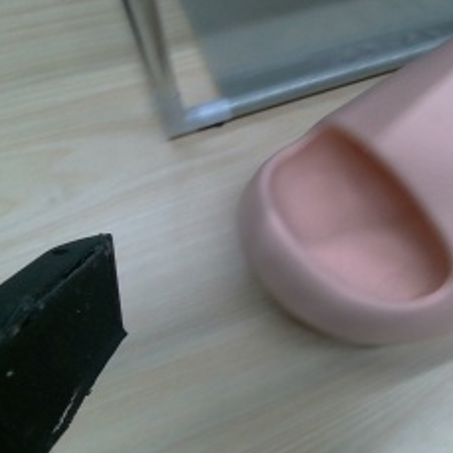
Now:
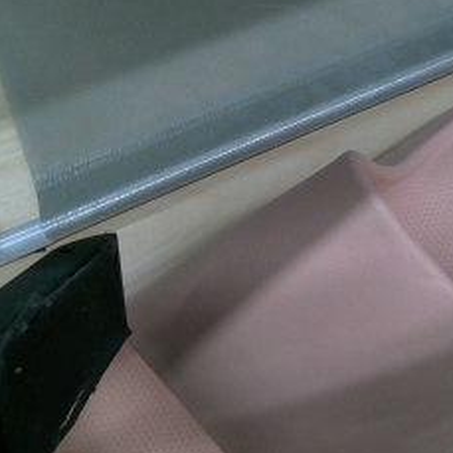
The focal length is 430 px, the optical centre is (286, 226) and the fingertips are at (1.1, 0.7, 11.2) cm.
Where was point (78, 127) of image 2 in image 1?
[247, 48]
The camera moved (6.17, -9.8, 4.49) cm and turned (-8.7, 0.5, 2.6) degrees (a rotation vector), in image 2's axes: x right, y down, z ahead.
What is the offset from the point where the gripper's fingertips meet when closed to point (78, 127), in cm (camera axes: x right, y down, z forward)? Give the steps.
Match in image 1: (247, 48)
Lens distortion: small
Without the rotation = (247, 48) rotated by (8.7, -0.5, -2.6) degrees = (230, -32)
Parallax in y = -32 - 127 = -159 px
Pixels from centre = -32 - 226 = -258 px
Depth = (focal length · move down - pixels from centre · move ahead) / parallax = (430 · (-9.8) - (-258) · 4.49) / (-159) = (-4214 - (-1158.42)) / (-159) = -3055.58 / (-159) = 19.2 cm
Right of the camera = (x - centre x) · depth / focal length = (78 - 286) · 19.2 / 430 = -9.3 cm
Down from the camera = (y - centre y) · depth / focal length = (127 - 226) · 19.2 / 430 = -4.4 cm
Offset = (right, down, depth) - fingertips = (-9.3, -4.4, 19.2) - (1.1, 0.7, 11.2) = (-10.4, -5.1, 8.0) cm
Between the fingers? no
